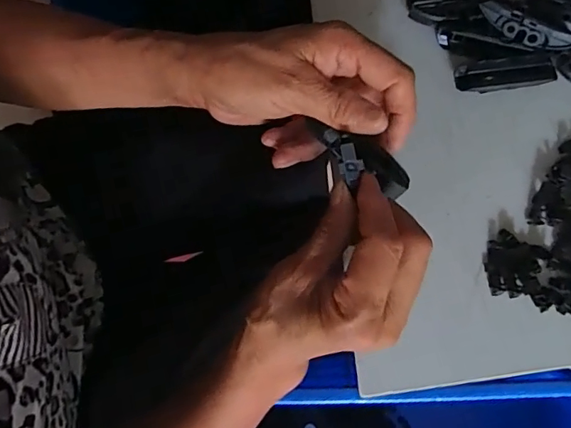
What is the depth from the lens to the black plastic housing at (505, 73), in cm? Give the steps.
Edge pixels: (454, 81), (554, 66)
Physical span parallel to the image plane ≈ 7.3 cm
Apparent span = √((554 - 454)² + (81 - 66)²) = 101 px
Focal length ≈ 480 px
Depth = focal length · physical span / apparent span = 480 · 7.3 / 101 = 34.7 cm
